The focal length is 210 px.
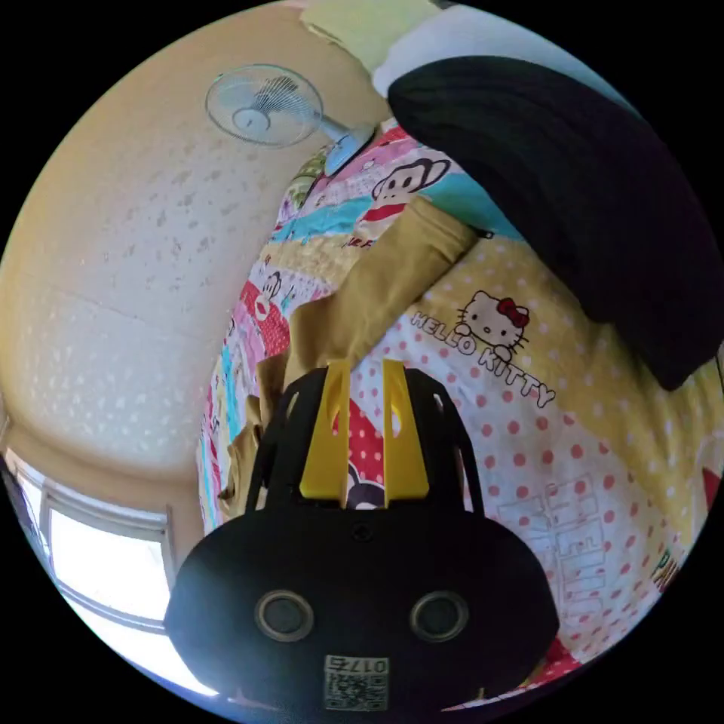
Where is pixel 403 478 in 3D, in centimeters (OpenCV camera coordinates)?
(1.3, 3.5, 6.4)

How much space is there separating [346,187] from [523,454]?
2.203 feet

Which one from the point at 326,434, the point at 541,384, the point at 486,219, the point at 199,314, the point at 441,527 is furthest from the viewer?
the point at 199,314

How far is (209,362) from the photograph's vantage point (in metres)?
1.086

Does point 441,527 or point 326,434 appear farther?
point 326,434

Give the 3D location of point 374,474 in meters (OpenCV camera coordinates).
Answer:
(0.011, 0.101, 0.191)

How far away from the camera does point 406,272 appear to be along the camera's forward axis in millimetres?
211

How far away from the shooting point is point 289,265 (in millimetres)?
560

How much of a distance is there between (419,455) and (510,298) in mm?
153

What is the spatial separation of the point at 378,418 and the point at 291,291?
1.339 feet

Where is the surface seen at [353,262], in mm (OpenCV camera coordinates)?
(-16, -169, 304)

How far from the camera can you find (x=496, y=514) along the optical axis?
10.9 cm

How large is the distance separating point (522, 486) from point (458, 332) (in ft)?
0.426

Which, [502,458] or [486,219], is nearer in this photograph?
[502,458]

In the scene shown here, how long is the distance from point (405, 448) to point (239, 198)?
4.320ft

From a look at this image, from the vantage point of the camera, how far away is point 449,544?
0.040m

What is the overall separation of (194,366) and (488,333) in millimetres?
1431

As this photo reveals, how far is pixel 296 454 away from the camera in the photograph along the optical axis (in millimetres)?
70

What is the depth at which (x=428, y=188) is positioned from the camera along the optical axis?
225 mm

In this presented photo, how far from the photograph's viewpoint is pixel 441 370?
172 mm

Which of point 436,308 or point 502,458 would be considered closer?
point 502,458

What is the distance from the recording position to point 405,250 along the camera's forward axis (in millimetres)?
214

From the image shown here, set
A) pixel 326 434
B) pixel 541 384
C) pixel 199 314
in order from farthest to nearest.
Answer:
pixel 199 314
pixel 541 384
pixel 326 434
